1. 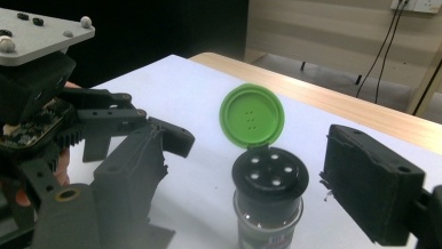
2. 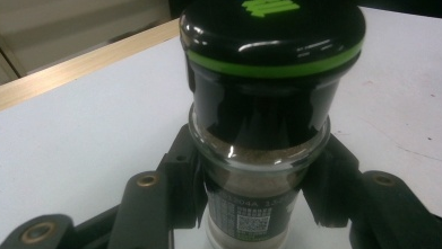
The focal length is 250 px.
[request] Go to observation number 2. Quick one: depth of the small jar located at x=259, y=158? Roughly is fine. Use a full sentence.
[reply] From where the picture was taken, the small jar located at x=259, y=158 is about 54 mm away.
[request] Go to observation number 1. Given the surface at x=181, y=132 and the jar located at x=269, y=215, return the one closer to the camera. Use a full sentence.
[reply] Comparing how far the surface at x=181, y=132 and the jar located at x=269, y=215 are from the camera, the nearer is the jar located at x=269, y=215.
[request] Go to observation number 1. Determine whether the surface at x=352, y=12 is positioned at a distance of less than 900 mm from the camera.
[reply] No
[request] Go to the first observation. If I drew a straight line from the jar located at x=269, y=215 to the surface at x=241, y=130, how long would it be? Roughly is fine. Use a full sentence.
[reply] The jar located at x=269, y=215 and the surface at x=241, y=130 are 52 mm apart.
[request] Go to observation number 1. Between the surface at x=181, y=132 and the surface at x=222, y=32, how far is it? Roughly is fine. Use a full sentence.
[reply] The 3D distance between the surface at x=222, y=32 and the surface at x=181, y=132 comes to 1092 mm.
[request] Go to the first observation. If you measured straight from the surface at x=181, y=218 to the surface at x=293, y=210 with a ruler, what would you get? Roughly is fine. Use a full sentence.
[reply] A straight line from the surface at x=181, y=218 to the surface at x=293, y=210 would be 129 mm long.
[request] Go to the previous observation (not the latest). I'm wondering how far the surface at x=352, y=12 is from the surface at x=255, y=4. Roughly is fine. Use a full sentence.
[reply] Taking depth into account, the surface at x=255, y=4 and the surface at x=352, y=12 are 542 mm apart.
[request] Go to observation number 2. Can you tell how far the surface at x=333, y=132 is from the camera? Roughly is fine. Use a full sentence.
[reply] From the lens, the surface at x=333, y=132 is about 184 mm away.
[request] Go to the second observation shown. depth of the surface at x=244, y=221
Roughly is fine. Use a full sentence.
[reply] Seen from the camera, the surface at x=244, y=221 lies at a depth of 75 mm.
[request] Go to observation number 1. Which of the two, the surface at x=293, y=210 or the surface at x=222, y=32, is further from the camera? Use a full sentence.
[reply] Depth comparison of the surface at x=293, y=210 and the surface at x=222, y=32: the farther is the surface at x=222, y=32.
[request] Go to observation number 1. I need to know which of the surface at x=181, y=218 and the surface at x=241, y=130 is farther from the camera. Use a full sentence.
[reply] From the camera's viewpoint, the farther of the surface at x=181, y=218 and the surface at x=241, y=130 is the surface at x=181, y=218.
